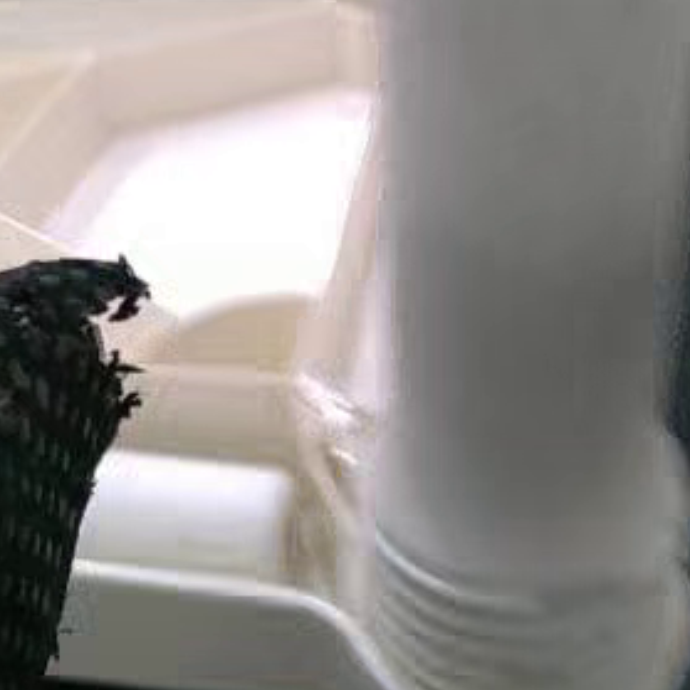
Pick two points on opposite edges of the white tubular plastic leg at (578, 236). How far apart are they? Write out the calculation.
Actual size: about 3.4 cm
Opposite edges: (391, 234), (683, 238)
Apparent size = sqrt((683 - 391)^2 + (238 - 234)^2) = 292 px
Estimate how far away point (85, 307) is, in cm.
8.8
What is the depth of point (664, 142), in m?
0.11
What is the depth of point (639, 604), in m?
0.14
